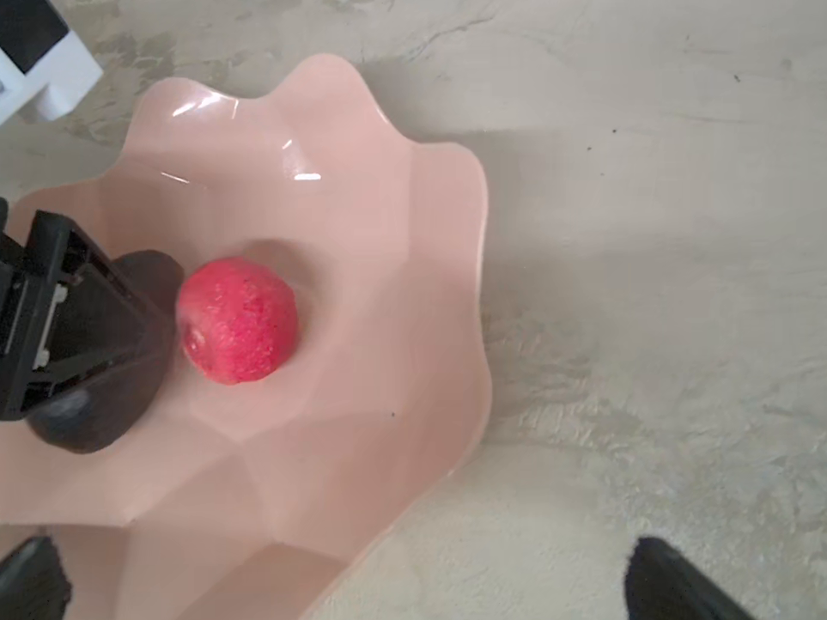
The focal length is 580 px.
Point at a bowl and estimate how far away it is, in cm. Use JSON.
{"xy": [207, 525], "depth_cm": 24.2}
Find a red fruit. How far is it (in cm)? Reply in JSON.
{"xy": [235, 304], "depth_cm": 25.3}
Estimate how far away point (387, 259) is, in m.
0.276
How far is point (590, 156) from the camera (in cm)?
30.3
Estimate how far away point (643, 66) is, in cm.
32.1
